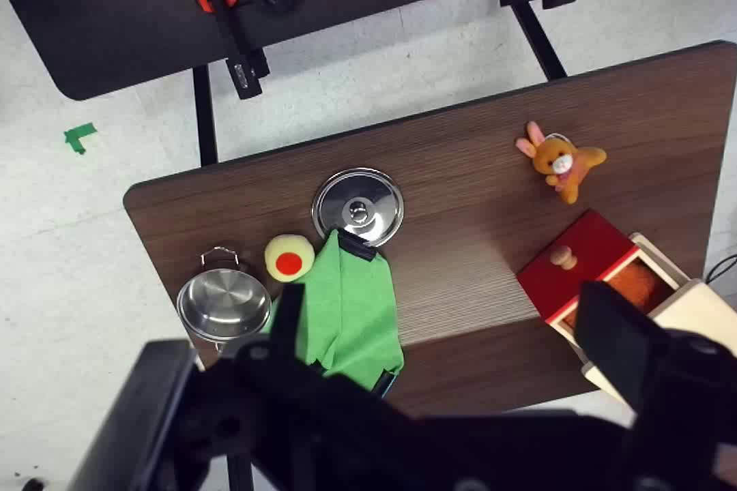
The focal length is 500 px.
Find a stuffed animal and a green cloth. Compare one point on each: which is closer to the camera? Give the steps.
Stuffed animal: at (564, 162), depth ~ 50.4 cm
Green cloth: at (349, 335), depth ~ 60.0 cm
Depths: 50.4 < 60.0
Closer to the camera: stuffed animal
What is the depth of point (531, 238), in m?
0.572
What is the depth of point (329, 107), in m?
1.195
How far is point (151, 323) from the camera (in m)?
1.429
